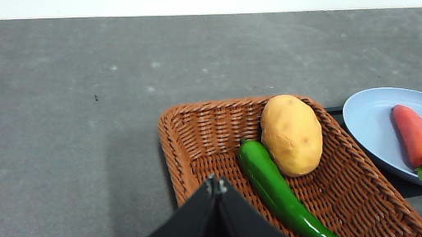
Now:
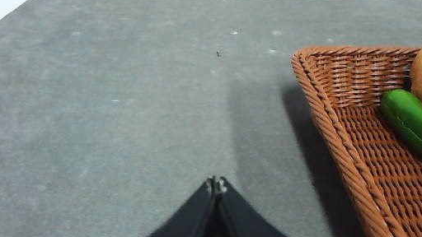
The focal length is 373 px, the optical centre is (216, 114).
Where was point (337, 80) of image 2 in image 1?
[203, 132]
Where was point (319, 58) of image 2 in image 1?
[185, 116]
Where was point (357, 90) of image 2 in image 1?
[220, 138]
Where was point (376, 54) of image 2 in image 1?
[233, 107]
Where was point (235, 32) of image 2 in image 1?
[114, 67]
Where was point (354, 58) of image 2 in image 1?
[215, 112]
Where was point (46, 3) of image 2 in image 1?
out of view
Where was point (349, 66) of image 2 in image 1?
[211, 119]
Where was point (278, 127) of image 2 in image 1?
[153, 184]
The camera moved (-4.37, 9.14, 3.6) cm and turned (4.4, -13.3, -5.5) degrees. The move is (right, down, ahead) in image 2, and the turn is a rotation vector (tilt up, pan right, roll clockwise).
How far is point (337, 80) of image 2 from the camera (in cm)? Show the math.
Same point in image 1: (203, 132)
Lens distortion: small
Corrected for the turn = (203, 132) rotated by (-4.4, 13.3, 5.5) degrees = (288, 164)
Shift in y = 164 − 80 = 84 px
Pixels from centre = 164 − 114 = 50 px
Depth = (focal length × move down − pixels from centre × move ahead) / shift = (373 × 9.14 − 50 × 3.6) / 84 = (3409.22 − 180) / 84 = 3229.22 / 84 = 38.4 cm
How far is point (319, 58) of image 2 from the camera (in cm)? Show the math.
Same point in image 1: (185, 116)
Lens distortion: small
Corrected for the turn = (185, 116) rotated by (-4.4, 13.3, 5.5) degrees = (271, 146)
Shift in y = 146 − 58 = 88 px
Pixels from centre = 146 − 114 = 32 px
Depth = (focal length × move down − pixels from centre × move ahead) / shift = (373 × 9.14 − 32 × 3.6) / 88 = (3409.22 − 115.2) / 88 = 3294.02 / 88 = 37.4 cm
